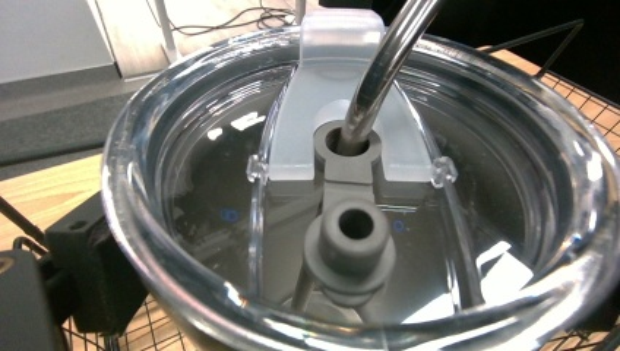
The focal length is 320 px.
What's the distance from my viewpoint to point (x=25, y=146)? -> It's about 1.103 meters away.
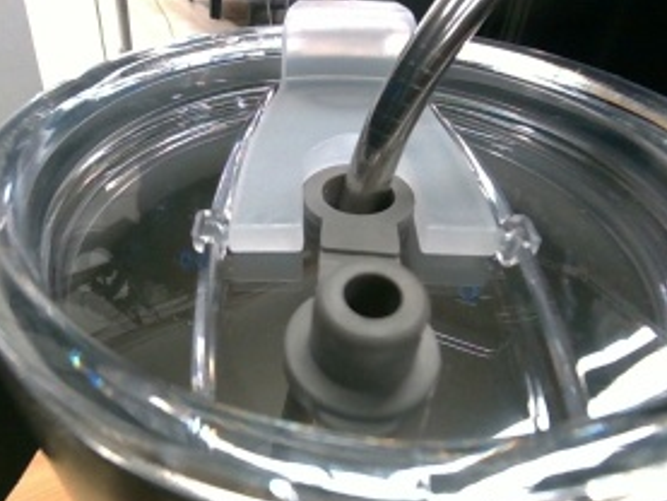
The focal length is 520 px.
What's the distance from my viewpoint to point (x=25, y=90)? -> It's about 1.426 meters away.
